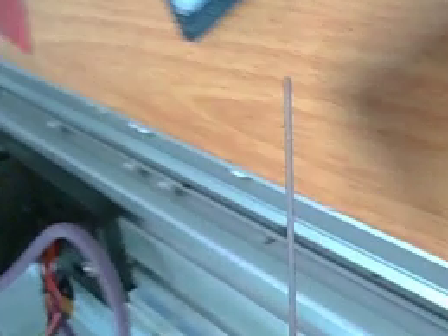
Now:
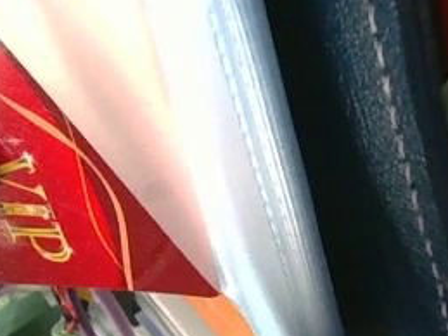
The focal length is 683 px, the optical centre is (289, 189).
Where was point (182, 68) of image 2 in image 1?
out of view
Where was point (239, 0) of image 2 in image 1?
out of view
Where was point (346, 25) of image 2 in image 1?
out of view
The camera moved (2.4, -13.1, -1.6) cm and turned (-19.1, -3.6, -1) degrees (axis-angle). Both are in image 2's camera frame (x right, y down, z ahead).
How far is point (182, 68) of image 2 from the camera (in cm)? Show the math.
Same point in image 1: out of view, so can't triangulate
Estimated depth ≈ 7.6 cm
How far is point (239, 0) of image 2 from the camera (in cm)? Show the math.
Same point in image 1: out of view, so can't triangulate
Estimated depth ≈ 6.1 cm
